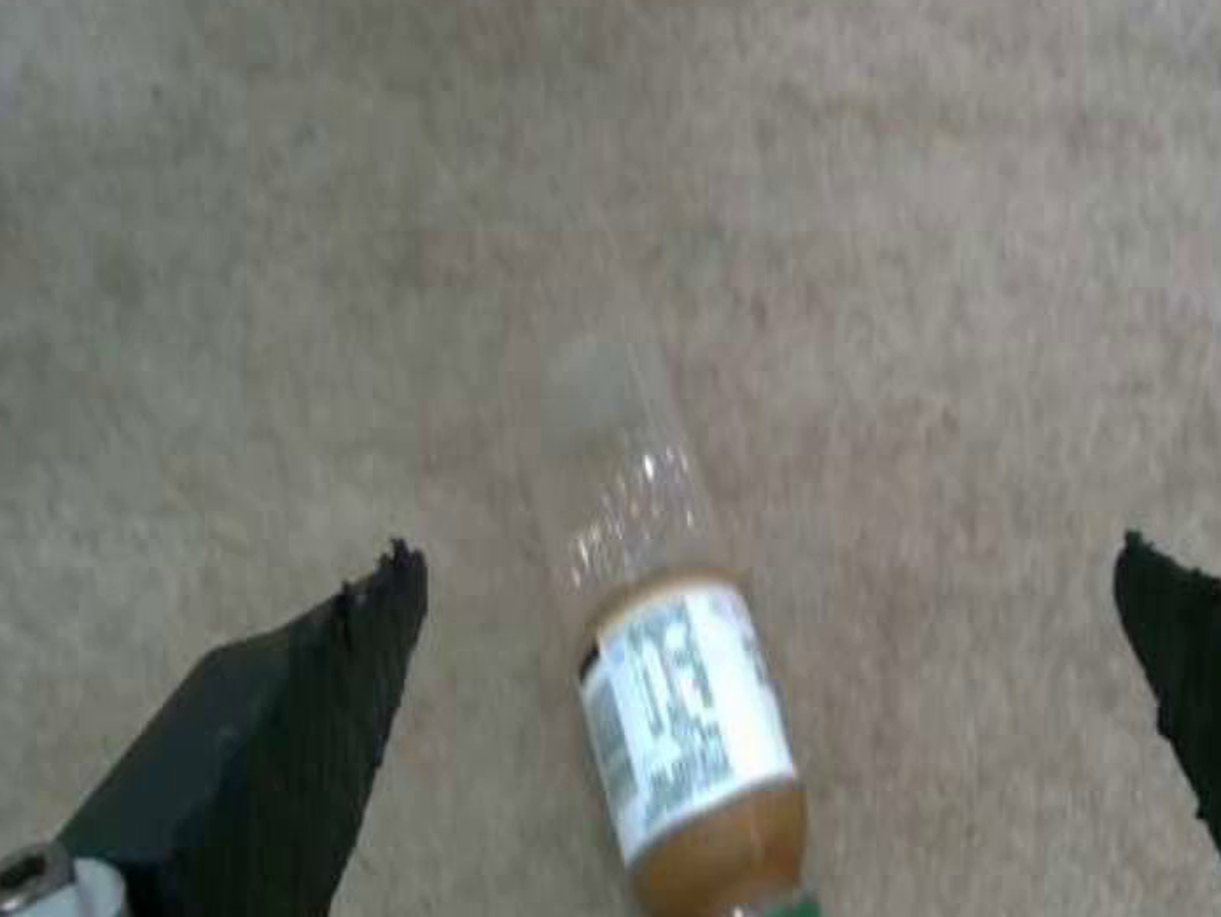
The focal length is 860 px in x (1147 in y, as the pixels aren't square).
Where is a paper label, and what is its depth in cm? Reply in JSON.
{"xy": [676, 692], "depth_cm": 23.0}
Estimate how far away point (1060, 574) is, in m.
0.322
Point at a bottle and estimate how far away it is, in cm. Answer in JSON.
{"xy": [700, 779], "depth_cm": 22.4}
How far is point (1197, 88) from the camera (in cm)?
46.5
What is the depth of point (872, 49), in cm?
43.3
